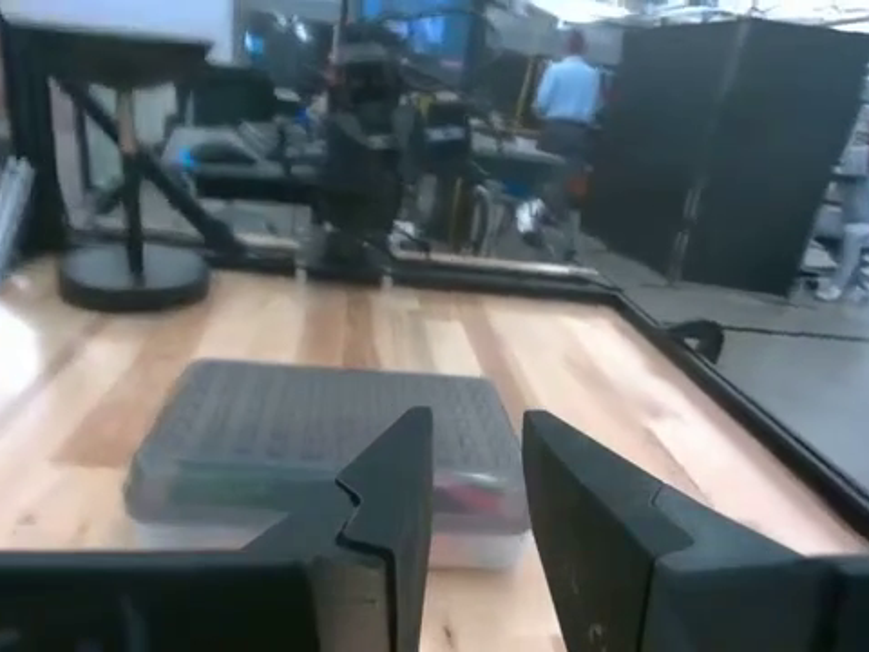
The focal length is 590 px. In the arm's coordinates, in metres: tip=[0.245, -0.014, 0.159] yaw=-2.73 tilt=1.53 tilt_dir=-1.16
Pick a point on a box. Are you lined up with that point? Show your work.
Box: at (475, 444)
Where the gripper would land if lowered vertically: below the image
Gap right in the image ≈ 0.040 m
Gap up in the image ≈ 0.190 m
Image right, in the arm's axes = (cos(yaw), sin(yaw)) = (cos(-2.73), sin(-2.73)) = (-0.916, -0.400)
Image up, in the arm's axes = (-sin(yaw), cos(yaw)) = (0.400, -0.916)
Move = gap right * image right + gap up * image up = 0.040 * (-0.916, -0.400) + 0.190 * (0.400, -0.916) = (0.039, -0.190) m
Goal = tip + move = (0.245, -0.014) + (0.039, -0.190) = (0.284, -0.204) m
Length of the move = sqrt(0.039^2 + (-0.190)^2) = 0.194 m
Lined up (within 0.02 m)? 0.194 >= 0.02, so no
